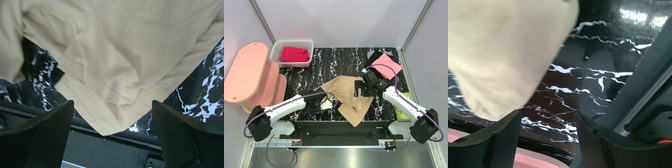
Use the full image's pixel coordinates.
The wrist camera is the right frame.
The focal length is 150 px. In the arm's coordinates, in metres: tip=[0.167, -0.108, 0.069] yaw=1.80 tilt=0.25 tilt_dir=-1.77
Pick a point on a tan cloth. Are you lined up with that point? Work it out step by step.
Tan cloth: at (499, 57)
Going straight down, the gripper lands at: (559, 78)
Offset right in the picture ≈ -0.072 m
Offset up in the picture ≈ 0.024 m
Picture right, in the arm's axes = (cos(yaw), sin(yaw)) = (cos(1.80), sin(1.80)) = (-0.227, 0.974)
Picture up, in the arm's axes = (-sin(yaw), cos(yaw)) = (-0.974, -0.227)
Move = offset right × picture right + offset up × picture up = -0.072 × (-0.227, 0.974) + 0.024 × (-0.974, -0.227) = (-0.007, -0.076) m
Goal = tip + move = (0.167, -0.108) + (-0.007, -0.076) = (0.160, -0.184) m
Distance to move = √((-0.007)² + (-0.076)²) = 0.076 m
Lined up (within 0.02 m)? 0.076 ≥ 0.02, so no
